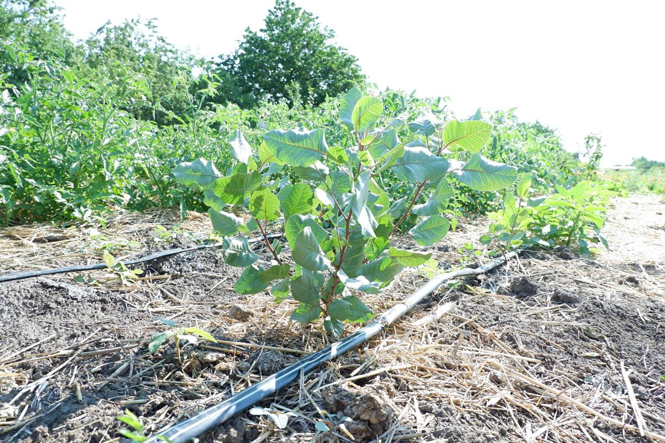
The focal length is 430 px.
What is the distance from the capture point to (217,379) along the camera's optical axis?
50.9 inches

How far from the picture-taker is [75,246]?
272 centimetres

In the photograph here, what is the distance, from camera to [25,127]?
124 inches

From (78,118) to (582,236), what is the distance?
373cm

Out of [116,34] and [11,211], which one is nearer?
[11,211]

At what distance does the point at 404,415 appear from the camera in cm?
120

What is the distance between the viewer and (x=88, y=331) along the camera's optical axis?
1581 millimetres

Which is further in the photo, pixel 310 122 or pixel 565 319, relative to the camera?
pixel 310 122

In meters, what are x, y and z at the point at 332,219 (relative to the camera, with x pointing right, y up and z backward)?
(0.00, 0.01, -1.50)

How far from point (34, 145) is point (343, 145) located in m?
2.25

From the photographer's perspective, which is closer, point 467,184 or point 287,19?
point 467,184

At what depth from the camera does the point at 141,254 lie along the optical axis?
2613mm

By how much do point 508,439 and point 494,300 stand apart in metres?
0.98

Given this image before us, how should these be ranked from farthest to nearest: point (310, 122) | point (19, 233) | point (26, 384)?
1. point (310, 122)
2. point (19, 233)
3. point (26, 384)

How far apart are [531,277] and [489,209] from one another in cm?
237

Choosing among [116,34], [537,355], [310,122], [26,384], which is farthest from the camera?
[116,34]

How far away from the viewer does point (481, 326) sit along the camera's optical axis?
5.87ft

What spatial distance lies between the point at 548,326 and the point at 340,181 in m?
1.17

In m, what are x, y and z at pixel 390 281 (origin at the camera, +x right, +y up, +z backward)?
(0.20, -0.20, -1.46)

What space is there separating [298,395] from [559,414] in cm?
79

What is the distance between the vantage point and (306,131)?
121 centimetres

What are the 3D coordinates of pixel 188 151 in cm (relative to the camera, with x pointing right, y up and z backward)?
(-124, 60, -373)

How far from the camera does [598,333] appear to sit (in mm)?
1805
